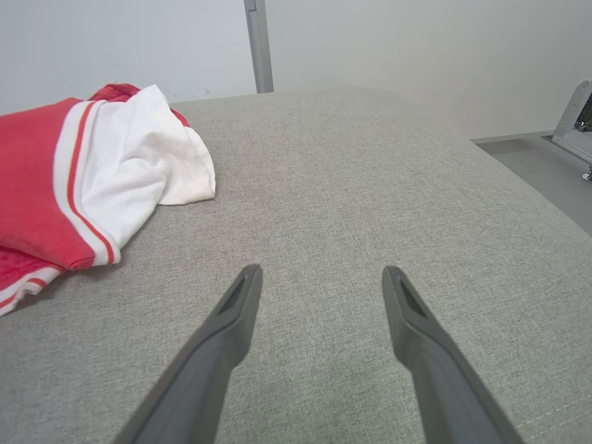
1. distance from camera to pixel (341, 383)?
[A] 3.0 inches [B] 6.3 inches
B
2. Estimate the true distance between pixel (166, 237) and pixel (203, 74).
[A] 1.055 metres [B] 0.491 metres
B
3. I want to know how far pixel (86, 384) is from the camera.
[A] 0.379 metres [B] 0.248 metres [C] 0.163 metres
C
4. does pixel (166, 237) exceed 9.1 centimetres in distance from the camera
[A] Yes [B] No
A
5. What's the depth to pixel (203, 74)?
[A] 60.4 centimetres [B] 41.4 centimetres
A
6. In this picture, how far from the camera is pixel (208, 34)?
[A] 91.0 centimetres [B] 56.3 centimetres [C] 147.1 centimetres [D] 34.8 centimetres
B
